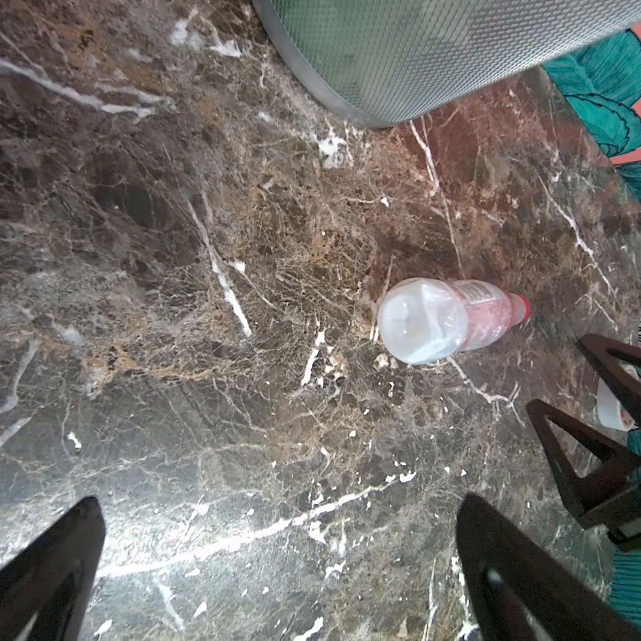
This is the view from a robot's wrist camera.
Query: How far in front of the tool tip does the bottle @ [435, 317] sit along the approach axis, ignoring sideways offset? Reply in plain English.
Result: For the fingertips to be even with the bottle @ [435, 317], the arm must advance 0.147 m.
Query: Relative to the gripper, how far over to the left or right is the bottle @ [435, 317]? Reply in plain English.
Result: Lining my fingers up with the bottle @ [435, 317] takes a sideways move of 0.106 m right.
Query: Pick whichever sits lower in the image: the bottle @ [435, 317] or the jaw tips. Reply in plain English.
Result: The jaw tips are lower in the image.
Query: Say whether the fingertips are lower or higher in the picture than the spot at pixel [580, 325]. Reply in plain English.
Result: In the picture, the fingertips appear lower than the spot at pixel [580, 325].
